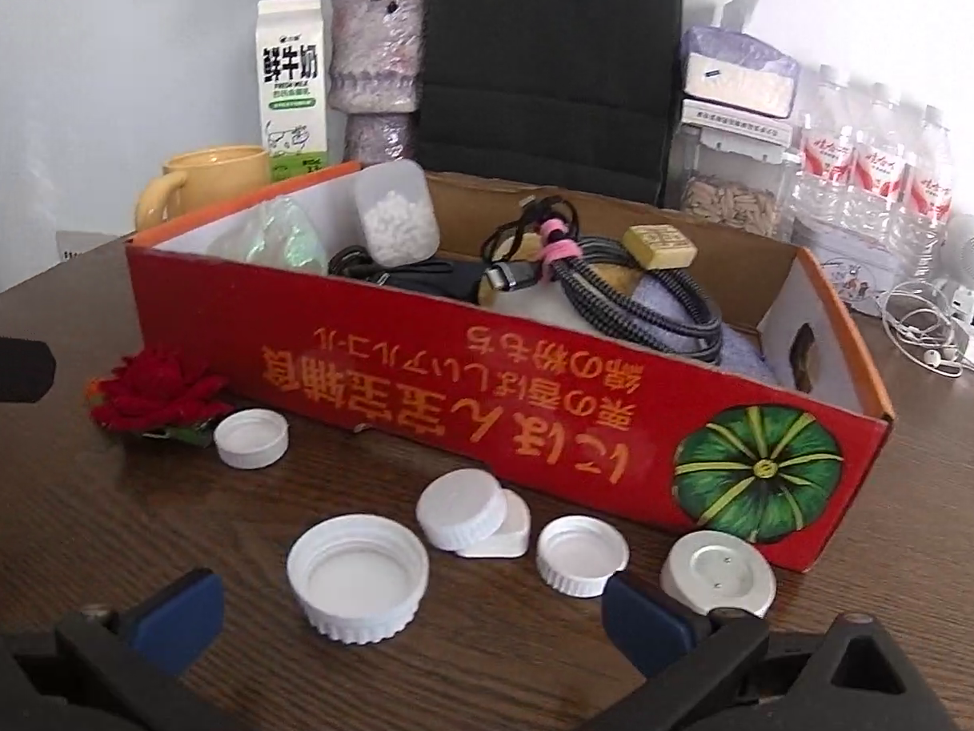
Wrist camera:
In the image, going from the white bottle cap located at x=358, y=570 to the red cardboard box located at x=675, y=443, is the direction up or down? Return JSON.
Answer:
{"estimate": "up"}
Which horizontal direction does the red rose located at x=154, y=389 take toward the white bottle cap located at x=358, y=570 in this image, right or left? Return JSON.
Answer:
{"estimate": "right"}
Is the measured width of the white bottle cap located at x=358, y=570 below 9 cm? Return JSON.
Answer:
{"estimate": true}
